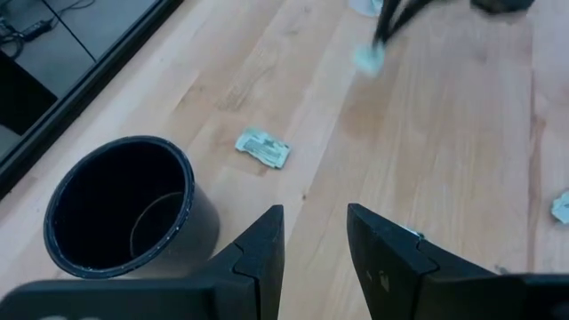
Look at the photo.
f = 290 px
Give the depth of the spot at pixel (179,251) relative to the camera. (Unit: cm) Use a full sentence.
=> The spot at pixel (179,251) sits 19.7 cm from the camera.
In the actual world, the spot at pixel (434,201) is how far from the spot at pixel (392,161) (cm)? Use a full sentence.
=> The 3D distance between the spot at pixel (434,201) and the spot at pixel (392,161) comes to 5.3 cm.
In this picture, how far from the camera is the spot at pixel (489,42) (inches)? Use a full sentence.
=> The distance between the lens and the spot at pixel (489,42) is 14.0 in.
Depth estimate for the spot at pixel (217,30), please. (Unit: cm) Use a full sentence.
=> The distance from the camera to the spot at pixel (217,30) is 41.1 cm.
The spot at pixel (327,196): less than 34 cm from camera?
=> yes
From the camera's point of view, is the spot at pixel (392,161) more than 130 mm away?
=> yes
